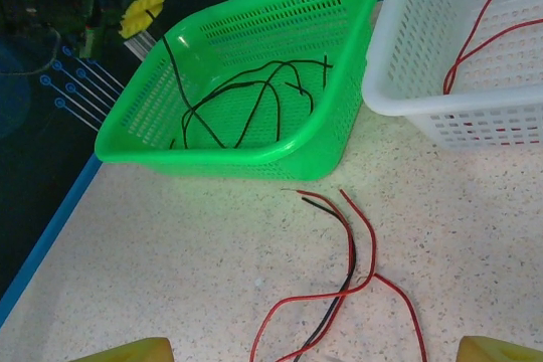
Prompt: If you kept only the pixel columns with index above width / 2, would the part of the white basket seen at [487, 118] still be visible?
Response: yes

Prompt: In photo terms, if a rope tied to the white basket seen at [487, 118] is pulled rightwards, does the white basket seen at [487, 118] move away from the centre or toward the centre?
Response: away from the centre

